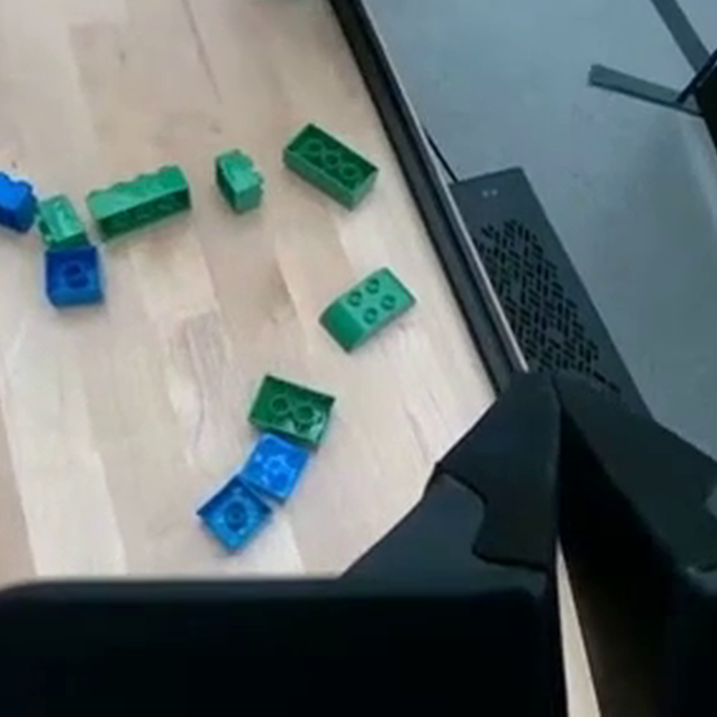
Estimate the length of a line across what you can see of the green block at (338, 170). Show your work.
Physical size ≈ 6.7 cm
Edges: (293, 141), (367, 190)
Size in pixels = sqrt((367 - 293)^2 + (190 - 141)^2) = 89 px
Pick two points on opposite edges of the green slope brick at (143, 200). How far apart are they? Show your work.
Physical size ≈ 6.4 cm
Edges: (91, 219), (186, 185)
Size in pixels = sqrt((186 - 91)^2 + (219 - 185)^2) = 101 px
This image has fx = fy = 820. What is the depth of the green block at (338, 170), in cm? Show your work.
Distance = focal length * physical size / size in pixels = 820 * 6.7 / 89 = 61.7 cm
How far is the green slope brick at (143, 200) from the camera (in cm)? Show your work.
Distance = focal length * physical size / size in pixels = 820 * 6.4 / 101 = 52.0 cm
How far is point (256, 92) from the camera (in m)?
0.642
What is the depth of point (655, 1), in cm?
210.2
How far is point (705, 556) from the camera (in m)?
0.062
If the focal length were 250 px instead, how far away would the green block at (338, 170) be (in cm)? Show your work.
Distance = focal length * physical size / size in pixels = 250 * 6.7 / 89 = 18.8 cm
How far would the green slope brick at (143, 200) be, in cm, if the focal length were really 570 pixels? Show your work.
Distance = focal length * physical size / size in pixels = 570 * 6.4 / 101 = 36.1 cm
